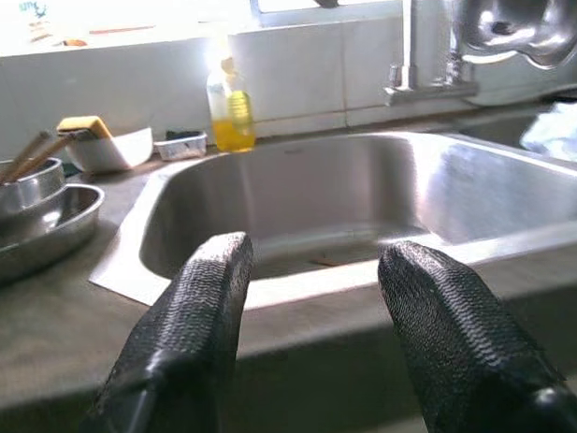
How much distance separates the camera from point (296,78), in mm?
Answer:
680
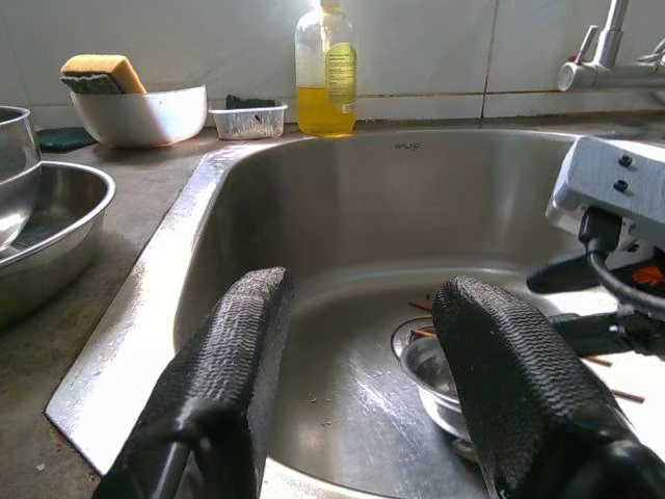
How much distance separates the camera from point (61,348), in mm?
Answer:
145
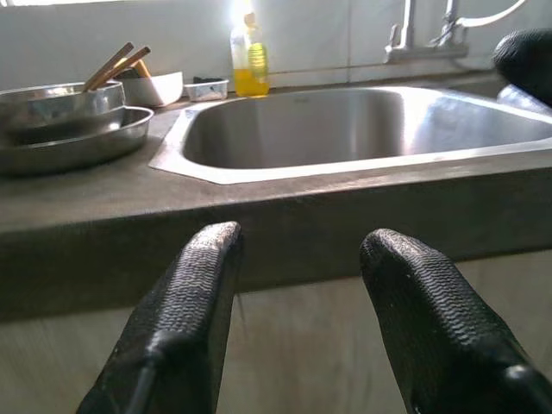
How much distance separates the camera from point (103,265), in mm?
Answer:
241
